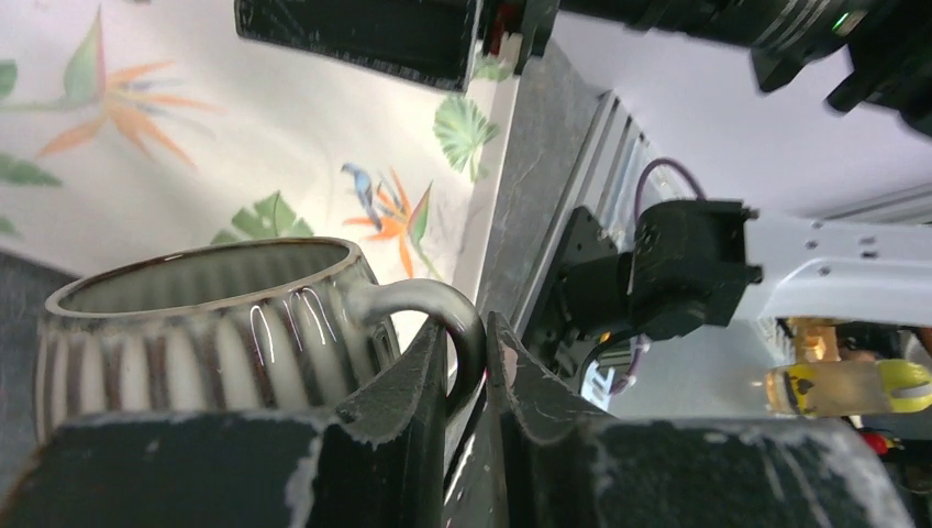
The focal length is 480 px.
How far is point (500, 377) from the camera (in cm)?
9.5
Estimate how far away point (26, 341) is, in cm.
18.4
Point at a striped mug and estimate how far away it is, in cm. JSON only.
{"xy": [244, 325], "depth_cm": 11.1}
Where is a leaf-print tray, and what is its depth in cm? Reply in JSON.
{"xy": [192, 138], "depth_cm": 23.6}
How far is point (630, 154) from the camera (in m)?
0.577
